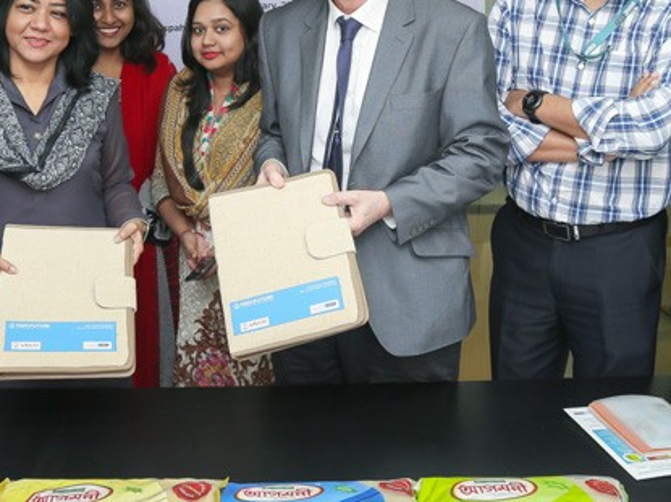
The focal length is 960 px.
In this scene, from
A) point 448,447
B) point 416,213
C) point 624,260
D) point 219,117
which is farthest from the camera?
point 219,117

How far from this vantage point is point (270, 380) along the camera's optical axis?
3.27m

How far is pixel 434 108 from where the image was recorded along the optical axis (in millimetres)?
2314

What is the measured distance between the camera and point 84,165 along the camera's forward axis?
2449mm

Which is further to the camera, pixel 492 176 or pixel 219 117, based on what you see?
pixel 219 117

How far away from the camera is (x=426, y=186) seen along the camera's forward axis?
7.25 ft

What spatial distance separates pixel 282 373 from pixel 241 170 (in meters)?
0.76

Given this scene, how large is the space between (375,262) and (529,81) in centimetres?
77

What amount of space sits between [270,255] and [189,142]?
4.25ft

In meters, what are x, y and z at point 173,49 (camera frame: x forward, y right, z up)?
(3.98, -0.69, 0.86)

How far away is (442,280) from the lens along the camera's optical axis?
2.34m

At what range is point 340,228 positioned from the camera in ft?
6.36

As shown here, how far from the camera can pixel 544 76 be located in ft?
8.80

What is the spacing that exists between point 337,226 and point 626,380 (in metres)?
0.74

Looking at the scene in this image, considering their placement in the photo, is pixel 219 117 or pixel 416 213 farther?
pixel 219 117

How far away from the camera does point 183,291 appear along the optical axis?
3.24 m

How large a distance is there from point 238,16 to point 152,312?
1040 mm

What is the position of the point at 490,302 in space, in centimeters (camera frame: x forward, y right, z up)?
(285, 44, -15)

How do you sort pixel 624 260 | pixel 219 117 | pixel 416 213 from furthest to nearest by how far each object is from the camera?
pixel 219 117 > pixel 624 260 > pixel 416 213

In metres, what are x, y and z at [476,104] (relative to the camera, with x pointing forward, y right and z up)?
(2.30, 0.33, 0.35)

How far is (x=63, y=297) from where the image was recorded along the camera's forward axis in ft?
6.34

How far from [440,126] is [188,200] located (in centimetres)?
108

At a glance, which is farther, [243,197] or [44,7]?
[44,7]
